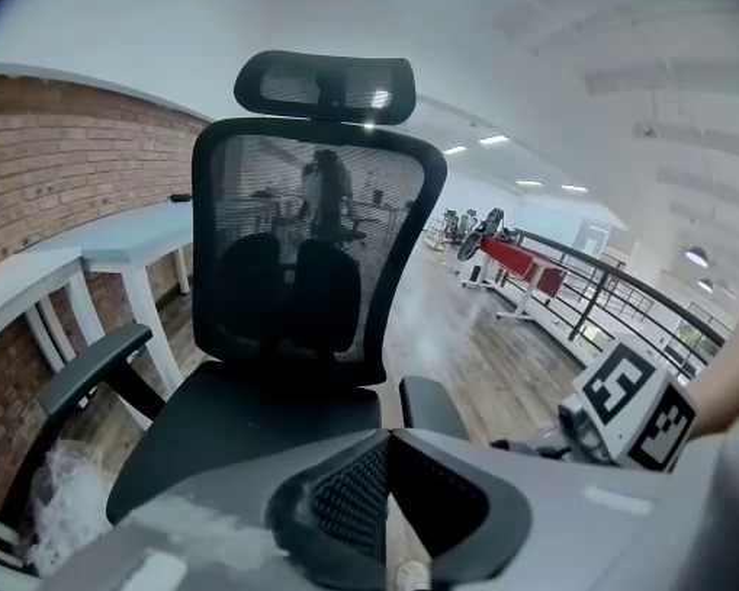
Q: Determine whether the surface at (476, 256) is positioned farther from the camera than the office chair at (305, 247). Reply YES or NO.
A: YES
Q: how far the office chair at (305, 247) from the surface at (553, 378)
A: 201.0 cm
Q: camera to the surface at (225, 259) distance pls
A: 42.2 cm
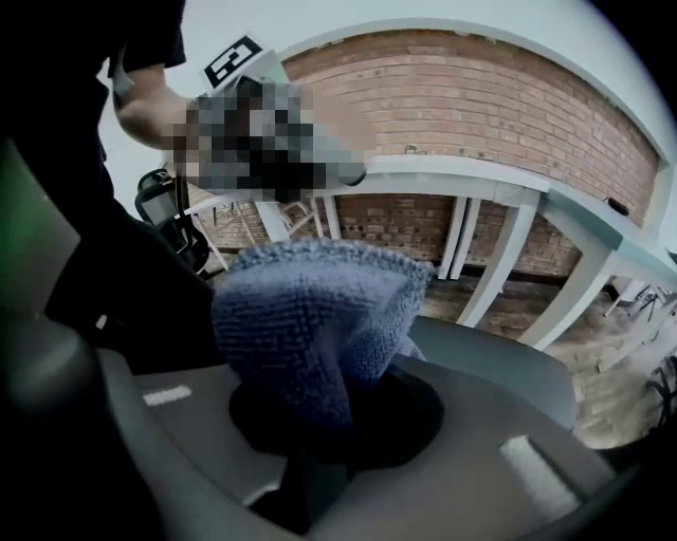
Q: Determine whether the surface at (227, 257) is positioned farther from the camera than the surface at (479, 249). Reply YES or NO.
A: YES
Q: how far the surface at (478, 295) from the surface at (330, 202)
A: 89.3 cm
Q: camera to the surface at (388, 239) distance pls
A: 105.3 cm
